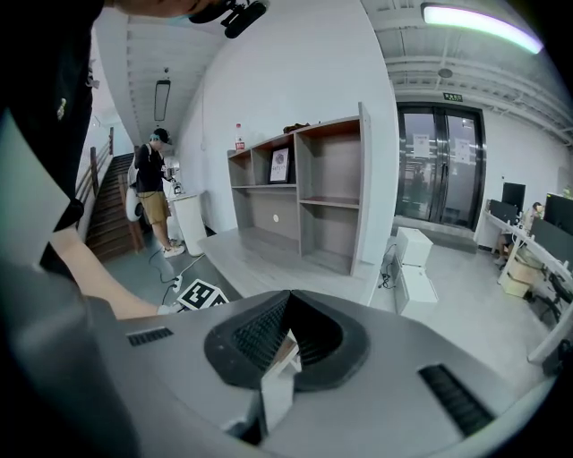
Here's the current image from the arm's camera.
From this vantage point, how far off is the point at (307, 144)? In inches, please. 21.2 inches
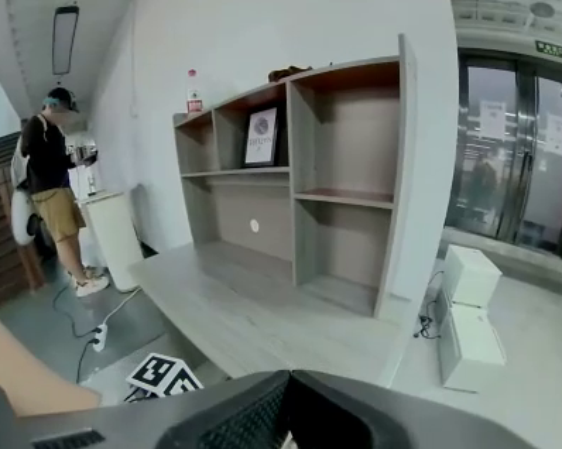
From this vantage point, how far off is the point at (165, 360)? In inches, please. 10.1 inches
